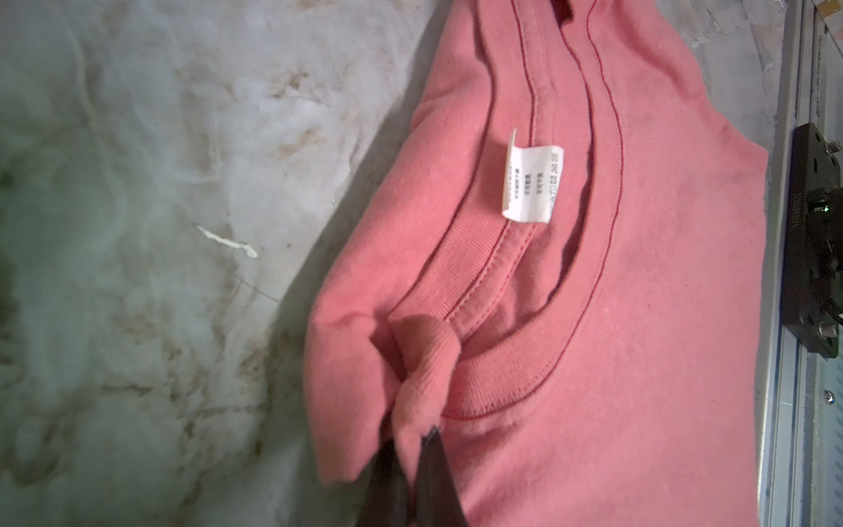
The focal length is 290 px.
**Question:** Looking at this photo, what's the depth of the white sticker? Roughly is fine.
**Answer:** 111 mm

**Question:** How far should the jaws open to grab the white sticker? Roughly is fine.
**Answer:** 20 mm

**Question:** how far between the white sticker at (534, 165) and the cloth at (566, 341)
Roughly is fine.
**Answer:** 63 mm

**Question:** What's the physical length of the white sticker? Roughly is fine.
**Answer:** 28 mm

